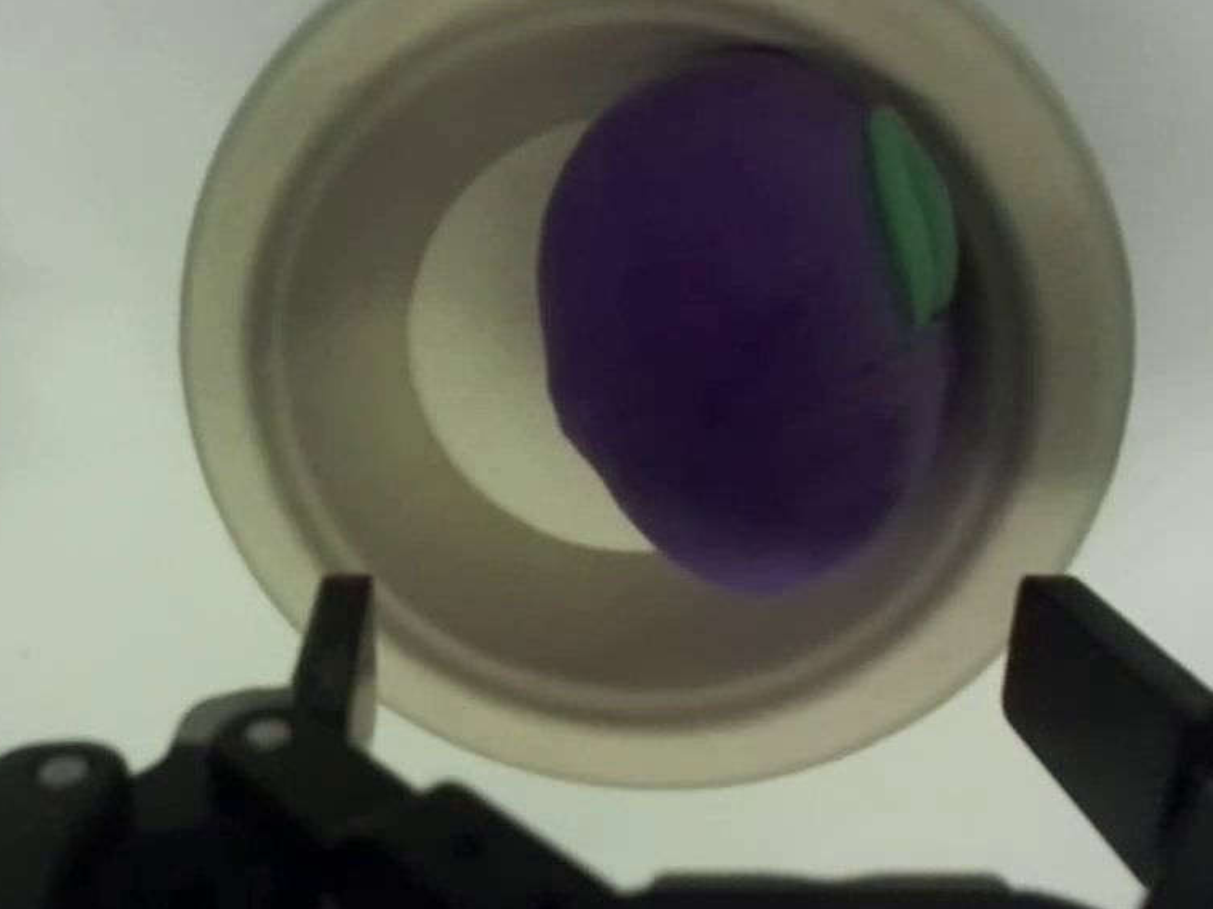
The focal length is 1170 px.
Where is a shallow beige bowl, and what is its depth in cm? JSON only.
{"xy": [610, 672], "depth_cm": 23.3}
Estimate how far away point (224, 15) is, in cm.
22.7
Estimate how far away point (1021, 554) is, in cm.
19.9
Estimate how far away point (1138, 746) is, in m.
0.129
